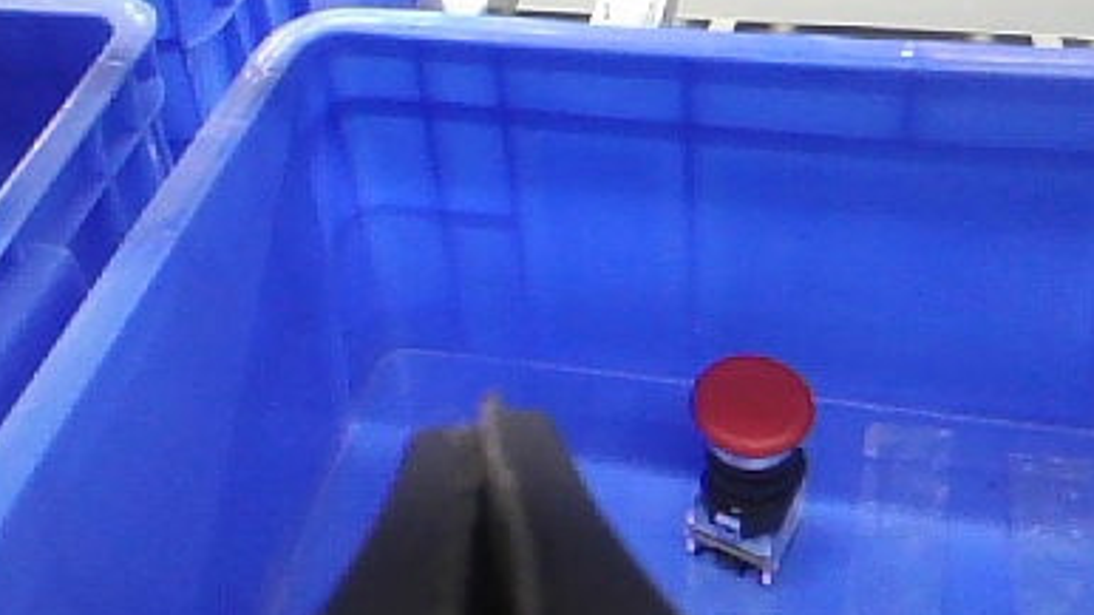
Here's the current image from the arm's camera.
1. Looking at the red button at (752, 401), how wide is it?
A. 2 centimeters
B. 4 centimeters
B
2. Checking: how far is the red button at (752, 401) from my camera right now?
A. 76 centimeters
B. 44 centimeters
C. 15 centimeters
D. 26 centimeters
B
